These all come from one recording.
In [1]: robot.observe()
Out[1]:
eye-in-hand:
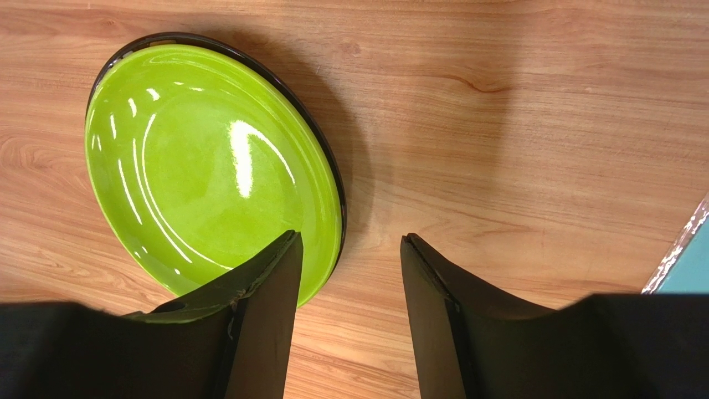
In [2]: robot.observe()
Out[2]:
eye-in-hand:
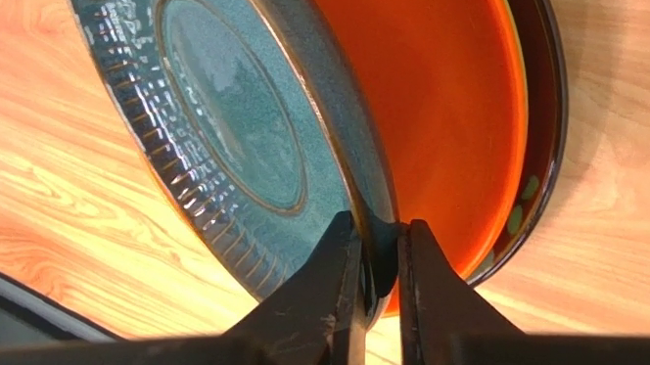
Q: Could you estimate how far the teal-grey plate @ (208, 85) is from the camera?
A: 0.184 meters
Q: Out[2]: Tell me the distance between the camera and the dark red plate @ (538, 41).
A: 0.145 meters
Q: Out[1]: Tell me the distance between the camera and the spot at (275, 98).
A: 0.148 meters
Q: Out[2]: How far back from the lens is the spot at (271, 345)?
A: 0.078 meters
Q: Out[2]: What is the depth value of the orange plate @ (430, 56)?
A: 0.149 meters
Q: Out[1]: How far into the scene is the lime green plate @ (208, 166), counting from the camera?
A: 0.197 meters
